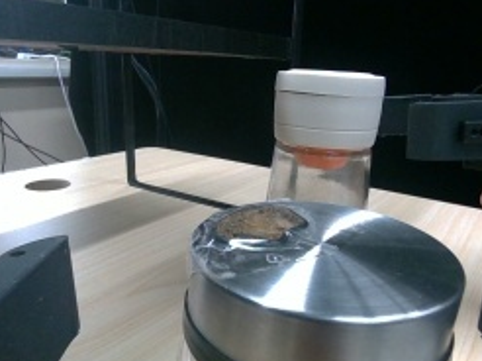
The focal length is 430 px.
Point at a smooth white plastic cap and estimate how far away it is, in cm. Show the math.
Location: (328, 101)
Edges: (274, 104), (380, 113)
Span in pixels = √((380 - 274)² + (113 - 104)²) = 106 px
True span ≈ 5.5 cm
Depth = focal length × true span / span in pixels = 430 × 5.5 / 106 = 22.3 cm
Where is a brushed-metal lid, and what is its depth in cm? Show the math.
Location: (326, 285)
Edges: (190, 275), (453, 319)
Span in pixels = √((453 - 190)² + (319 - 275)²) = 267 px
True span ≈ 5.3 cm
Depth = focal length × true span / span in pixels = 430 × 5.3 / 267 = 8.5 cm
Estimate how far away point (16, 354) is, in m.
0.07
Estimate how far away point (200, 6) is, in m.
1.35
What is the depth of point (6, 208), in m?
0.43
